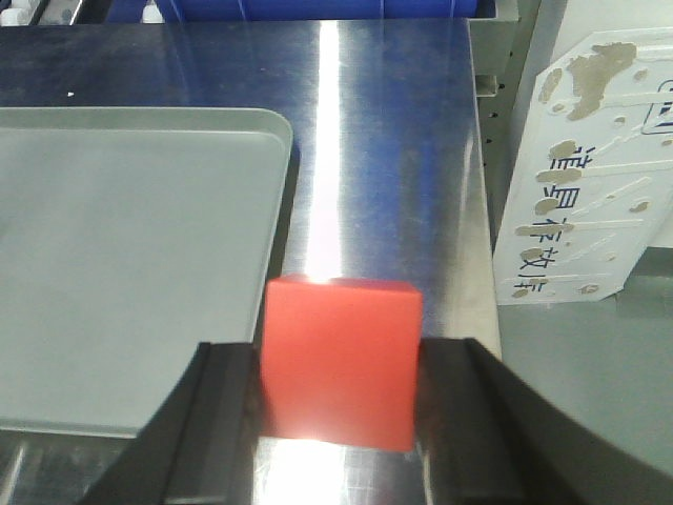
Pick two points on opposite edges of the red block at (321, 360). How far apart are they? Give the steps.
Physical size ≈ 3.1 cm
Opposite edges: (261, 357), (416, 367)
Size in pixels = sqrt((416 - 261)^2 + (367 - 357)^2) = 155 px
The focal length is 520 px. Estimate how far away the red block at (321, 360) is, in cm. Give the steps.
Distance from the camera = focal length * physical size / size in pixels = 520 * 3.1 / 155 = 10.4 cm
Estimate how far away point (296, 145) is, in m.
0.401
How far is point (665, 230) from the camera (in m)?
1.006
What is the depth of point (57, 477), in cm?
26.9
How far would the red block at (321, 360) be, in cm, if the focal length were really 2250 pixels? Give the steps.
Distance from the camera = focal length * physical size / size in pixels = 2250 * 3.1 / 155 = 45.0 cm
